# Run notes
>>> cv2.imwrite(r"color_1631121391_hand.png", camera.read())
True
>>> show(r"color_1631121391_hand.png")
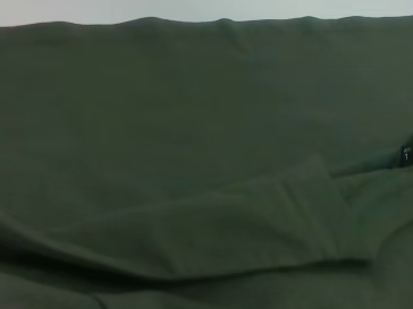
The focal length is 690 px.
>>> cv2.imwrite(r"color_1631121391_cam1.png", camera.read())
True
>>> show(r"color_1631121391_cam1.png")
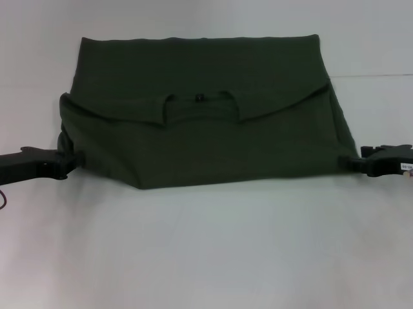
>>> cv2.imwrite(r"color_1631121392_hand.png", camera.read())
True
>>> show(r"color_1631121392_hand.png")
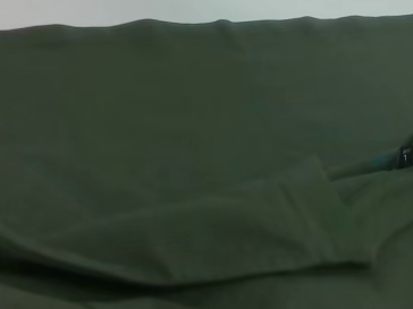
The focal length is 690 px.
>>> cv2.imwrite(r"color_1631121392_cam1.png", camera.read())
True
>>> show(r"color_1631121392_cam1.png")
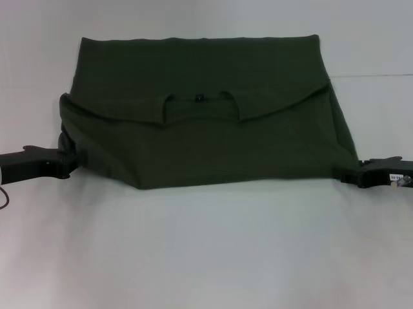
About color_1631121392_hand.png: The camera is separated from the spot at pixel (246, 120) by 43.8 centimeters.
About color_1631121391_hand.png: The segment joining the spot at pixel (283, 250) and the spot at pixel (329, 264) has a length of 2.4 centimeters.
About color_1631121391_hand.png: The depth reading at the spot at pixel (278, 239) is 34.8 centimeters.
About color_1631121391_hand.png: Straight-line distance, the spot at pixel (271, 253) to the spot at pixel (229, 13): 29.2 centimeters.
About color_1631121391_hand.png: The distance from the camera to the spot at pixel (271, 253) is 33.8 centimeters.
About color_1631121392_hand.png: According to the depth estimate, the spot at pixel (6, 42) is 45.5 centimeters from the camera.
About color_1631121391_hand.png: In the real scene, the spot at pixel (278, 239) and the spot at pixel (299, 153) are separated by 8.7 centimeters, point to point.
